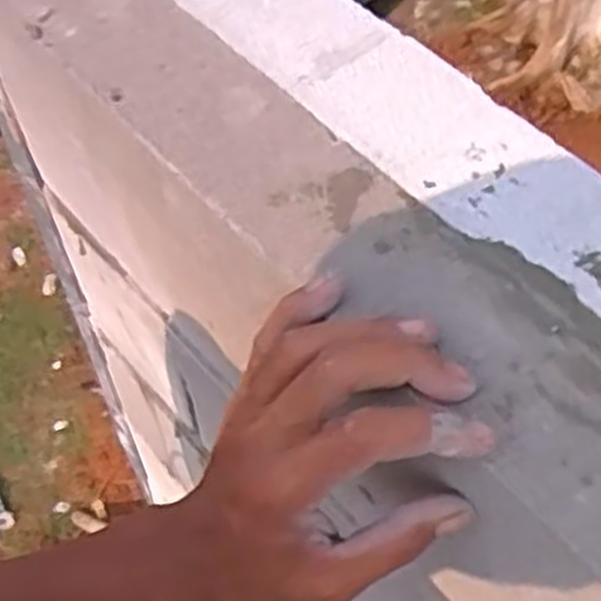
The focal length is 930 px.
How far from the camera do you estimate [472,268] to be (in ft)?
1.372

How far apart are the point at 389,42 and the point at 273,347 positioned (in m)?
0.198

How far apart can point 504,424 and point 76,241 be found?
0.450 meters

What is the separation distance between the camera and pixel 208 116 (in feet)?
1.566

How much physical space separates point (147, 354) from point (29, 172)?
0.185m

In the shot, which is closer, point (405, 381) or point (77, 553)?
point (405, 381)

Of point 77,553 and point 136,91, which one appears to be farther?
point 136,91

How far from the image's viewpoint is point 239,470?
389 mm

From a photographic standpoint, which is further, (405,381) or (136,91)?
(136,91)

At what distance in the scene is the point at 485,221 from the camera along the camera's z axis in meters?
0.433

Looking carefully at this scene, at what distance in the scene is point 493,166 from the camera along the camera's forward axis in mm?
452

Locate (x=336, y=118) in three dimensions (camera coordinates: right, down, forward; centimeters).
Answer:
(1.8, -9.2, 47.4)

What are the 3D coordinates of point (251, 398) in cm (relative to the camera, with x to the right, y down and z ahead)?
(-2.1, 4.2, 39.5)

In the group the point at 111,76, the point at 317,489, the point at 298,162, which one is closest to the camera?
the point at 317,489

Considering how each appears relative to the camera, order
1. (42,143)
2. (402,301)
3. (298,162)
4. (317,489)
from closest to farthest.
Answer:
(317,489)
(402,301)
(298,162)
(42,143)

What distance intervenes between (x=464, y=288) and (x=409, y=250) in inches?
1.23

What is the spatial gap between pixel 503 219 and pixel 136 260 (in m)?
0.281

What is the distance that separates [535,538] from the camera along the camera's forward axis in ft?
1.173

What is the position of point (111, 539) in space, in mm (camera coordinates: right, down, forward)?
(-90, 114, 433)

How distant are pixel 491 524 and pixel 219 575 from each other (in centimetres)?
12.1

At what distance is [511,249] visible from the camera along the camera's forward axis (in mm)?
423

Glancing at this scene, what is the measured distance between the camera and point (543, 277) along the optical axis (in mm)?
415

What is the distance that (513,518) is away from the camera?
365mm
